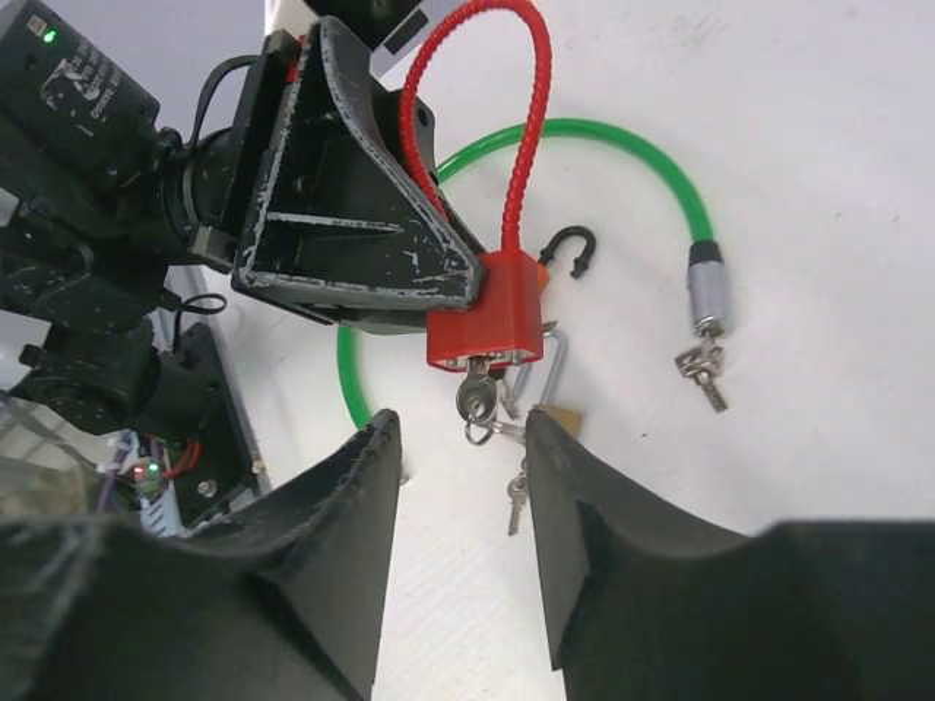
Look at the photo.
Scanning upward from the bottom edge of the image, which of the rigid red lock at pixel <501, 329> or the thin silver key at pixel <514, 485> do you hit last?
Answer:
the rigid red lock
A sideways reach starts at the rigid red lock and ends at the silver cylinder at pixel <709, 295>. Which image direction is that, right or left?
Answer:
right
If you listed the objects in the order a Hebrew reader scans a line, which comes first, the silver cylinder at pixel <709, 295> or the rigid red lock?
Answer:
the silver cylinder
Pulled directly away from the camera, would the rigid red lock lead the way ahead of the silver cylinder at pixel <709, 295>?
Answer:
no
